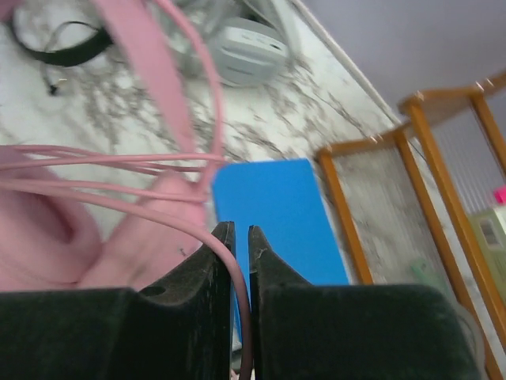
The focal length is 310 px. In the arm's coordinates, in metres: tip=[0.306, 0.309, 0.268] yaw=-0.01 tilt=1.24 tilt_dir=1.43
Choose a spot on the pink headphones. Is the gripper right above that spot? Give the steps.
Pink headphones: at (51, 247)
Where the gripper would land: (178, 275)
Error right in the image ≈ -0.101 m
Error up in the image ≈ 0.003 m
Image right, in the arm's axes = (cos(yaw), sin(yaw)) = (cos(-0.01), sin(-0.01)) = (1.000, -0.010)
Image up, in the arm's axes = (-sin(yaw), cos(yaw)) = (0.010, 1.000)
Move = error right * image right + error up * image up = -0.101 * (1.000, -0.010) + 0.003 * (0.010, 1.000) = (-0.101, 0.004) m
Target = tip + move = (0.306, 0.309) + (-0.101, 0.004) = (0.205, 0.313) m
Length of the move = sqrt((-0.101)^2 + 0.004^2) = 0.101 m
Lined up (within 0.02 m)? 0.101 >= 0.02, so no
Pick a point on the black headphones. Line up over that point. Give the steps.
Black headphones: at (73, 55)
Where the gripper would land: (178, 275)
Error right in the image ≈ -0.147 m
Error up in the image ≈ 0.247 m
Image right, in the arm's axes = (cos(yaw), sin(yaw)) = (cos(-0.01), sin(-0.01)) = (1.000, -0.010)
Image up, in the arm's axes = (-sin(yaw), cos(yaw)) = (0.010, 1.000)
Move = error right * image right + error up * image up = -0.147 * (1.000, -0.010) + 0.247 * (0.010, 1.000) = (-0.145, 0.248) m
Target = tip + move = (0.306, 0.309) + (-0.145, 0.248) = (0.161, 0.557) m
Length of the move = sqrt((-0.145)^2 + 0.248^2) = 0.287 m
Lined up before the move (within 0.02 m)? 0.287 >= 0.02, so no
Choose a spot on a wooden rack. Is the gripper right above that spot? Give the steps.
Wooden rack: at (428, 108)
Where the gripper would land: (178, 275)
Error right in the image ≈ 0.261 m
Error up in the image ≈ 0.187 m
Image right, in the arm's axes = (cos(yaw), sin(yaw)) = (cos(-0.01), sin(-0.01)) = (1.000, -0.010)
Image up, in the arm's axes = (-sin(yaw), cos(yaw)) = (0.010, 1.000)
Move = error right * image right + error up * image up = 0.261 * (1.000, -0.010) + 0.187 * (0.010, 1.000) = (0.263, 0.184) m
Target = tip + move = (0.306, 0.309) + (0.263, 0.184) = (0.569, 0.493) m
Length of the move = sqrt(0.263^2 + 0.184^2) = 0.321 m
Lined up (within 0.02 m)? 0.321 >= 0.02, so no
